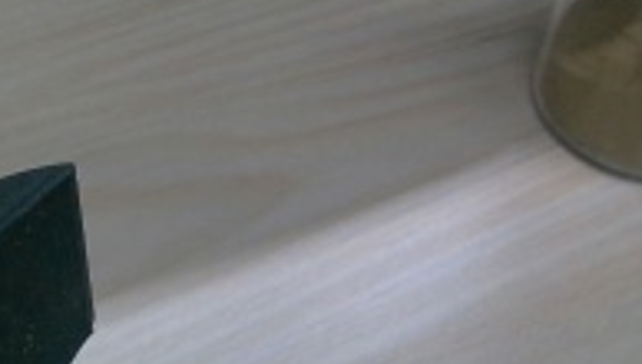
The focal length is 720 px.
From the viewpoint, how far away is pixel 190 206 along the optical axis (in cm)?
20.4

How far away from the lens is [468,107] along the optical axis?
0.762 ft

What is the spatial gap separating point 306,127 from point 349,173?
22 millimetres

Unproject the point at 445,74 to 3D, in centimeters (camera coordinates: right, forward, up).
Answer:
(4.3, 24.1, 3.7)

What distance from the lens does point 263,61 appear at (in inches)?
9.46

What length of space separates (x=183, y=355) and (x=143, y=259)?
2.9 centimetres

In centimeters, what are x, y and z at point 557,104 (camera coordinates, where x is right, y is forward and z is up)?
(7.5, 22.0, 2.5)

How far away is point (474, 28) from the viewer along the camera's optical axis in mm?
256

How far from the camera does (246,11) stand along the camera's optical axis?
0.256 meters

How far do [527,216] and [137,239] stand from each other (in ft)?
0.361

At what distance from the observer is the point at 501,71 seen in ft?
0.797

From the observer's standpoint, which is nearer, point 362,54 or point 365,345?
point 365,345

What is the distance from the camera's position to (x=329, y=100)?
0.759 feet

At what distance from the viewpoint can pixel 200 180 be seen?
0.688ft

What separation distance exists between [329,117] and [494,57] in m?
0.066

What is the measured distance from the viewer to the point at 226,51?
0.242m

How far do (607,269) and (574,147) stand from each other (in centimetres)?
4.2

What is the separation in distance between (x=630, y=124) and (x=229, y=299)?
12.4 cm

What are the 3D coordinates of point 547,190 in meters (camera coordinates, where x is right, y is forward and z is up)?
(0.068, 0.213, -0.002)
